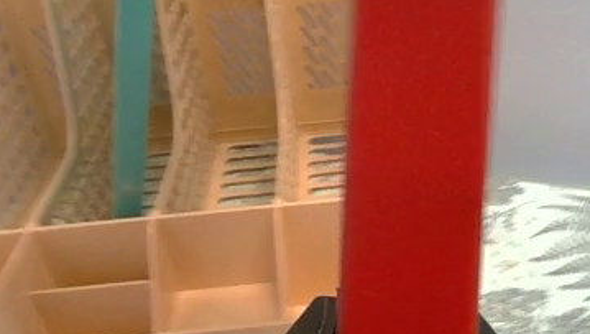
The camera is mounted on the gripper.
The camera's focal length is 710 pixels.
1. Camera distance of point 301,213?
About 47 cm.
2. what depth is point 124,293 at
It's roughly 47 cm from the lens.
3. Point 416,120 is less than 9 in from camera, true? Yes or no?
Yes.
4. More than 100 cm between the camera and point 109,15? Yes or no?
No.
